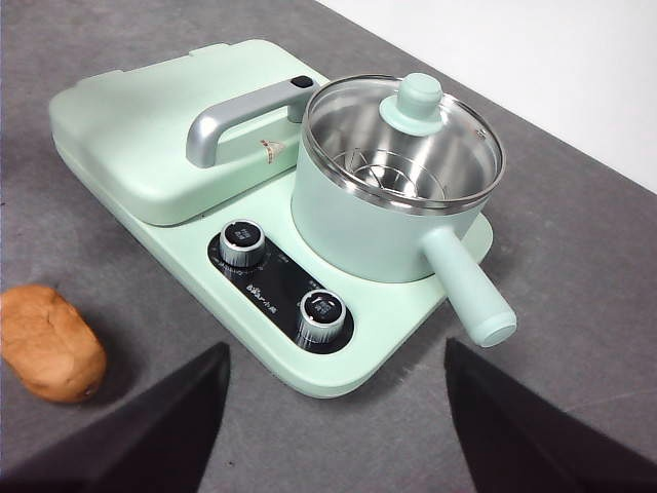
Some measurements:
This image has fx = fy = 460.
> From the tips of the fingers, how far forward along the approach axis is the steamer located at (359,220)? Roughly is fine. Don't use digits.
Two hundred six millimetres.
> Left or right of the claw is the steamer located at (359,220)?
Right.
